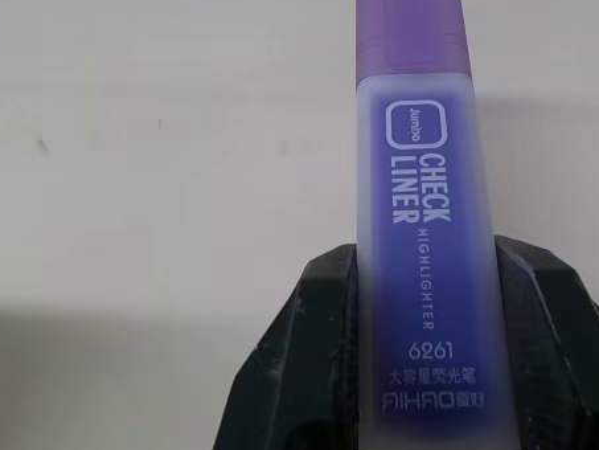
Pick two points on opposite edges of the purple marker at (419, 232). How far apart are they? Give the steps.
True size ≈ 2.4 cm
Edge pixels: (357, 233), (492, 231)
Size in the image = √((492 − 357)² + (233 − 231)²) = 135 px
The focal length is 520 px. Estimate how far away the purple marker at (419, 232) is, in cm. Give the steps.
Distance = focal length × true size / size in the image = 520 × 2.4 / 135 = 9.2 cm
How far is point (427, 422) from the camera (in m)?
0.077
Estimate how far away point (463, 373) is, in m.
0.079
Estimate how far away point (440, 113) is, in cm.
10.4
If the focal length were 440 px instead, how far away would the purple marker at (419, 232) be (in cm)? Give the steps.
Distance = focal length × true size / size in the image = 440 × 2.4 / 135 = 7.8 cm
